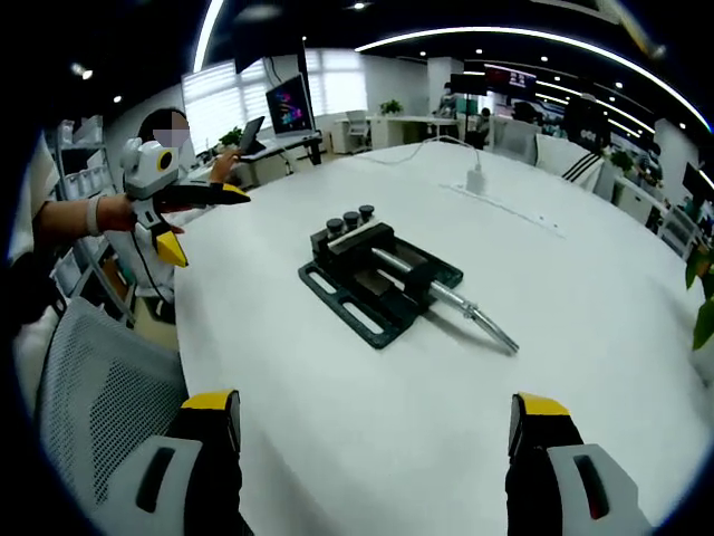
- Guess how far the spot at pixel (460,279) is from the lens. Answer in millimetres.
= 255
- Guess how far the vise at pixel (379,283) is from the lens. Answer in millimetres.
= 232
- Guess how far the spot at pixel (275,160) is from the lens. Answer in millimetres.
= 2563
- Guess how far the spot at pixel (190,345) is from the lens. Answer in millimetres.
= 215
- Guess how far the spot at pixel (366,89) is from the lens. Answer in millimetres.
= 3509
- Guess how far the spot at pixel (273,396) is from the lens. Answer in millimetres.
= 174
- Is the spot at pixel (433,126) farther from the camera than the spot at pixel (328,475), or is it the other way around?
= spot at pixel (433,126)
